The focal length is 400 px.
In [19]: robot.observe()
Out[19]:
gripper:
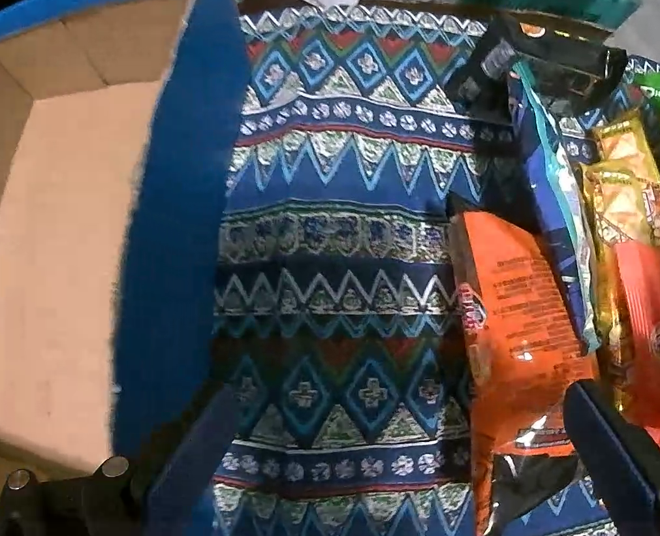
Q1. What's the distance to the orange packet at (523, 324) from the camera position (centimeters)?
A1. Approximately 16.1 cm.

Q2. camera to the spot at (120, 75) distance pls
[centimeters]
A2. Approximately 25.2 cm.

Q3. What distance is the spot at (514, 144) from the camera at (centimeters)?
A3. Approximately 24.6 cm.

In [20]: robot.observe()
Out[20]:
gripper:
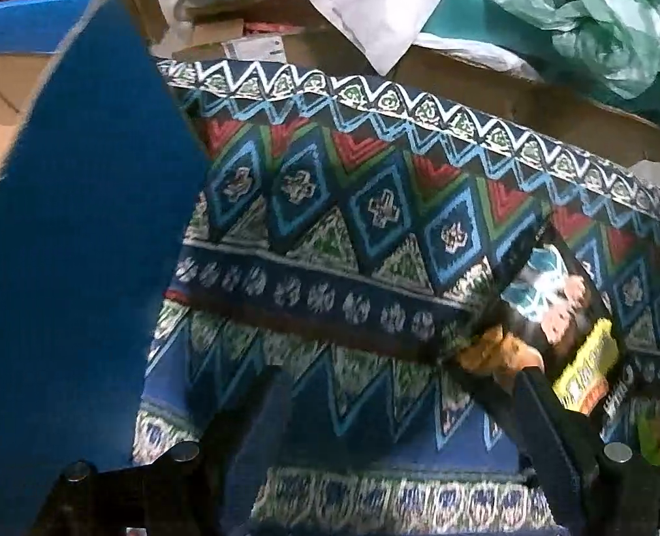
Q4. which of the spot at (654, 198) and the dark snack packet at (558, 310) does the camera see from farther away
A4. The spot at (654, 198).

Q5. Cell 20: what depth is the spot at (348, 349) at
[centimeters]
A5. Approximately 15.2 cm.

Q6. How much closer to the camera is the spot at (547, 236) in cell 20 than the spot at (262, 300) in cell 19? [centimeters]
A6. 6.5 cm.

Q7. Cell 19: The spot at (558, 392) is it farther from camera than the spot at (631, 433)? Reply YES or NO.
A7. YES.

